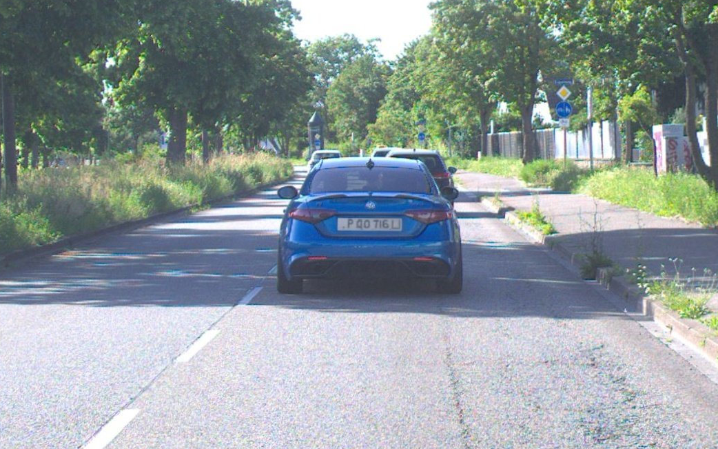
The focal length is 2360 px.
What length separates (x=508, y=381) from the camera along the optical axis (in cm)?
1609

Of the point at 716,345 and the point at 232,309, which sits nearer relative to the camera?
the point at 716,345

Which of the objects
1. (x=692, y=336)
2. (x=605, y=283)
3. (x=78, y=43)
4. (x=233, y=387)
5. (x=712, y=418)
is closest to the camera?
(x=712, y=418)

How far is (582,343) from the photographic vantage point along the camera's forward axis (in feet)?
63.7

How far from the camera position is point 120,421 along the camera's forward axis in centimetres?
1372

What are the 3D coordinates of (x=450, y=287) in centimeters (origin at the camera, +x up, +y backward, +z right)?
(-61, -2294, 90)

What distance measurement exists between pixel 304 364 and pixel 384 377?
1133 millimetres

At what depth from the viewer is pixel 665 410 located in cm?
1438

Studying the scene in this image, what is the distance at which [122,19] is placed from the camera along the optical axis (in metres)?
41.1

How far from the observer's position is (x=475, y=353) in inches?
716

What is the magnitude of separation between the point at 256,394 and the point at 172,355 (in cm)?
300

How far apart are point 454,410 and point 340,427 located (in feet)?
3.55

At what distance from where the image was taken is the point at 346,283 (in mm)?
22918

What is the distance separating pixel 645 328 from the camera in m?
20.7

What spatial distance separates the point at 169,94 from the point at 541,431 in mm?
64343

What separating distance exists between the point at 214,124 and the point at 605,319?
185 ft

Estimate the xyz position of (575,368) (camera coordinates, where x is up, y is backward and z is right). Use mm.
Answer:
(-1031, -17022, 1562)

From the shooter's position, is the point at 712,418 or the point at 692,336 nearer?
the point at 712,418

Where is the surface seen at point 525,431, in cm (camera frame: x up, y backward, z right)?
(-115, -1324, 93)

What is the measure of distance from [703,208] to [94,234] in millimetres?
10327

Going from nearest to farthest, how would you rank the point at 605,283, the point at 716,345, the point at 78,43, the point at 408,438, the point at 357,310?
the point at 408,438 → the point at 716,345 → the point at 357,310 → the point at 605,283 → the point at 78,43

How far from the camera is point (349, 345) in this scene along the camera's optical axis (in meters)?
18.9

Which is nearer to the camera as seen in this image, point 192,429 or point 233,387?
point 192,429
